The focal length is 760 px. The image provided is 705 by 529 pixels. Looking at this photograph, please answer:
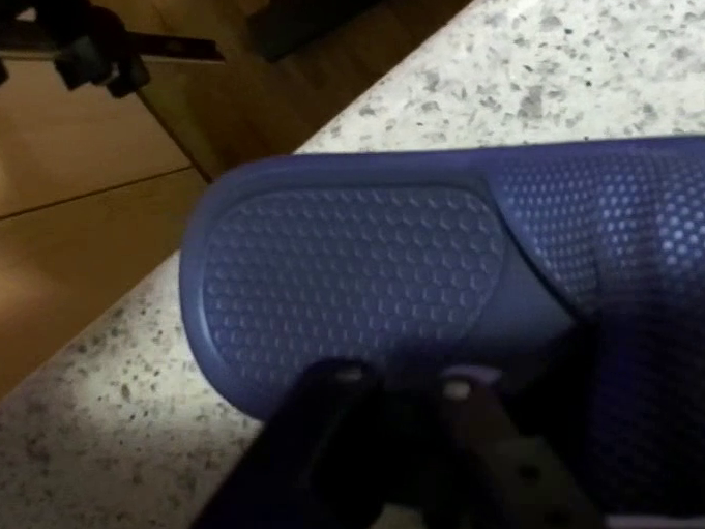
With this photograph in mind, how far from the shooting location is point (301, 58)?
3.795 feet

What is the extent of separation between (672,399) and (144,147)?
1.053 m

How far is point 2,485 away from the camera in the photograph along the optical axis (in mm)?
389

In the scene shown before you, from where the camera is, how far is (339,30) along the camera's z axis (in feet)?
3.712

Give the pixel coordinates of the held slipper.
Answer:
(353, 275)

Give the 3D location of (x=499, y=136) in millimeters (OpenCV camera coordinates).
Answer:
(56, -49, 286)

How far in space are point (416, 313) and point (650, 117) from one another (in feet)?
0.516

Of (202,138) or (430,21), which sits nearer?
(430,21)

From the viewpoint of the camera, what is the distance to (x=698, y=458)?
0.429 ft

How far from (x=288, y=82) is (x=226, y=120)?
0.118 meters

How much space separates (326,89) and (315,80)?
0.073 ft

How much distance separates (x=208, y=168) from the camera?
4.053 feet

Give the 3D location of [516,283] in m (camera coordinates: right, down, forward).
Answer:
(0.034, 0.004, 0.155)

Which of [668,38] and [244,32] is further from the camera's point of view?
[244,32]

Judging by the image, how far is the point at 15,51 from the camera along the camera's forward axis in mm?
356

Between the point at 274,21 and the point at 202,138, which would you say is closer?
the point at 274,21

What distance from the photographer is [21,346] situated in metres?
0.723

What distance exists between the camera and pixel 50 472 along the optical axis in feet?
1.248
